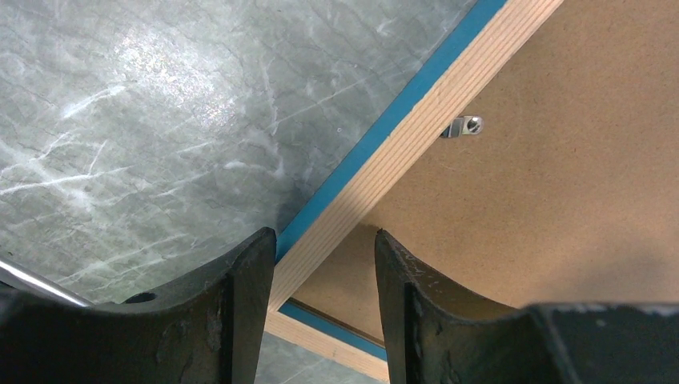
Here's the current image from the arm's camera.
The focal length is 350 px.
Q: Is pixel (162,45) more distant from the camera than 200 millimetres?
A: Nope.
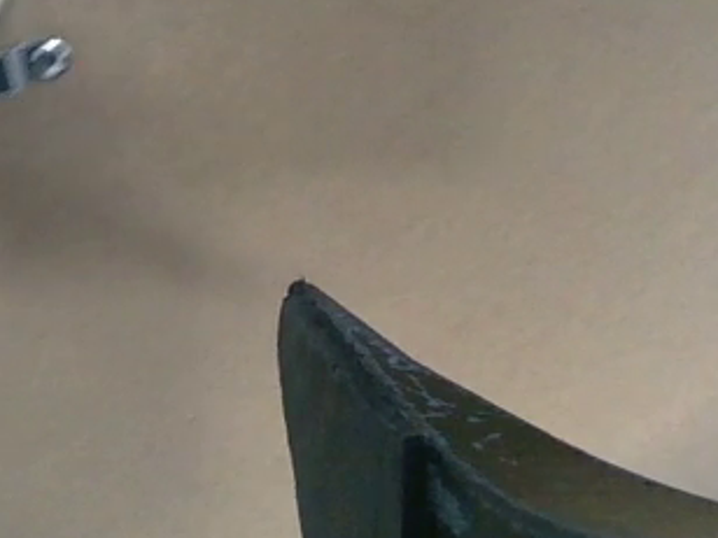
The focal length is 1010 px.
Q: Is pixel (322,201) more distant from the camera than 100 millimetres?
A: Yep.
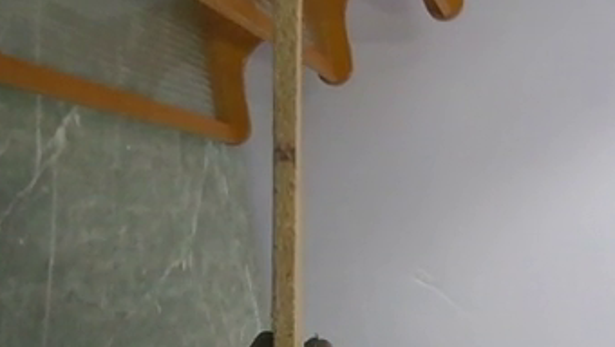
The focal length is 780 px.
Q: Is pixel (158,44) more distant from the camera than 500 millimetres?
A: Yep.
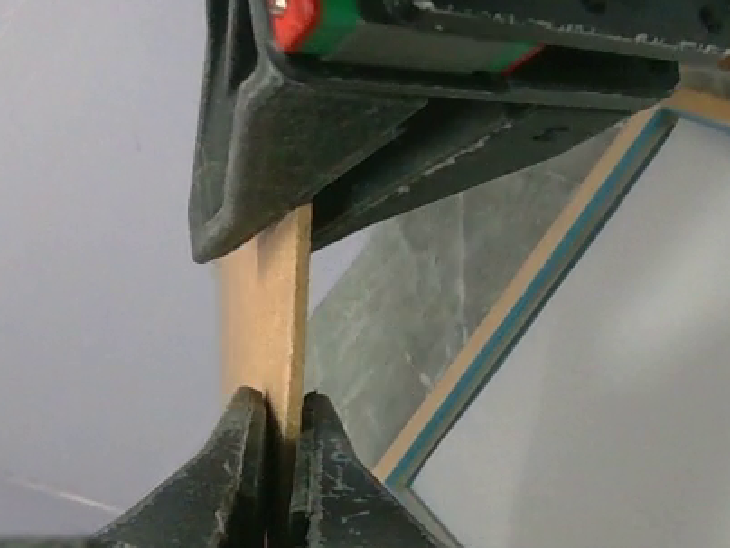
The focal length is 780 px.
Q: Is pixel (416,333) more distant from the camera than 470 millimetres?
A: Yep.
